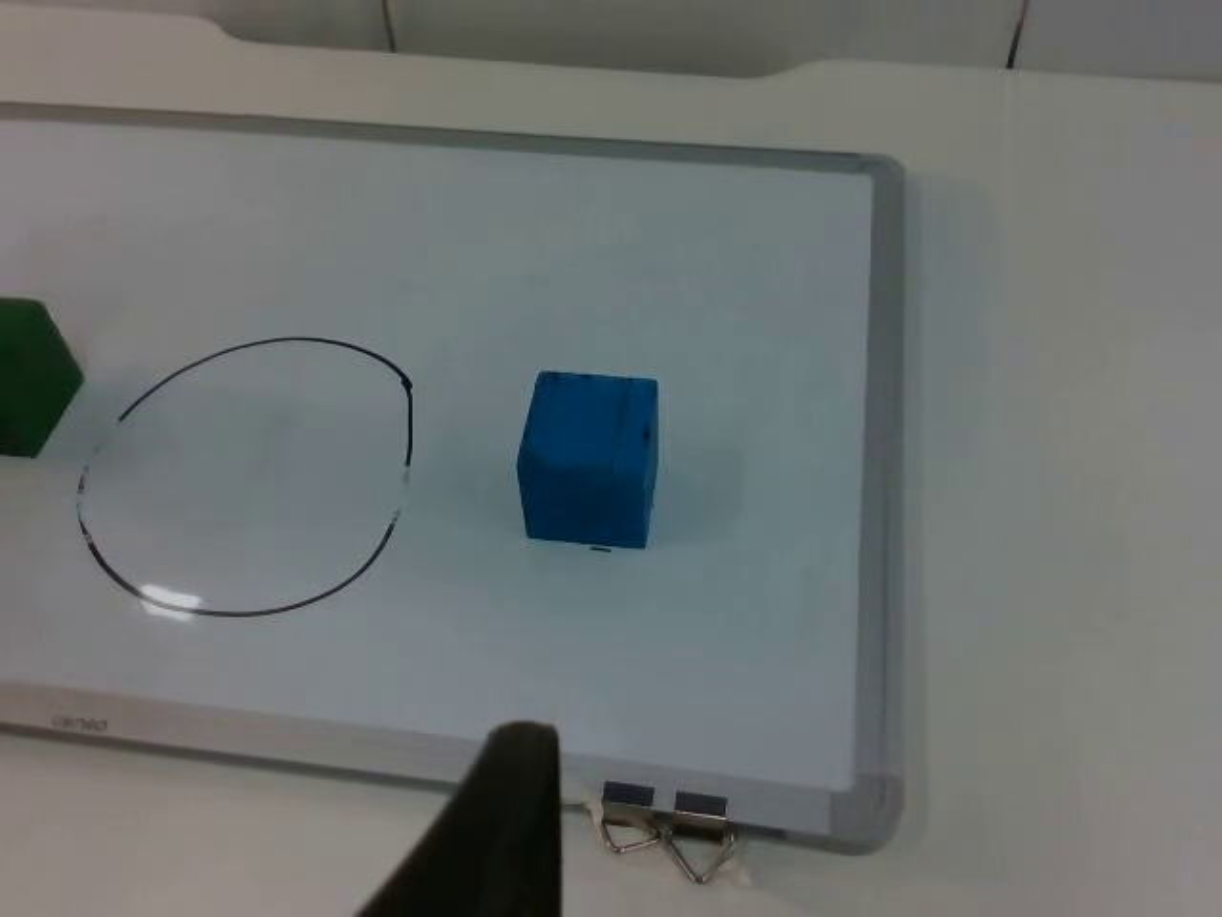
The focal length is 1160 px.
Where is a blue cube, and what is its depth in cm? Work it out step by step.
Position in the image: (587, 457)
Edge pixels: (582, 542), (594, 375)
Size in the image = sqrt((594 - 582)^2 + (542 - 375)^2) = 167 px
True size ≈ 6.7 cm
Depth = focal length * true size / size in the image = 1160 * 6.7 / 167 = 46.5 cm
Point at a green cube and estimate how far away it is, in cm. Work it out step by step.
Position in the image: (41, 373)
Edge pixels: (41, 304), (41, 447)
Size in the image = 447 - 304 = 143 px
True size ≈ 6.3 cm
Depth = focal length * true size / size in the image = 1160 * 6.3 / 143 = 51.1 cm
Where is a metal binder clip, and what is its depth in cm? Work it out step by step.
Position in the image: (625, 801)
Edge pixels: (629, 784), (629, 853)
Size in the image = 853 - 784 = 69 px
True size ≈ 2.2 cm
Depth = focal length * true size / size in the image = 1160 * 2.2 / 69 = 37.0 cm
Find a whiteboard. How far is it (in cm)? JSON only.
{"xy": [485, 262], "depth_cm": 59.2}
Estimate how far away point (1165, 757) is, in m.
0.41
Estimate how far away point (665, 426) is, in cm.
51.4
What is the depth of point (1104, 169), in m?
0.63
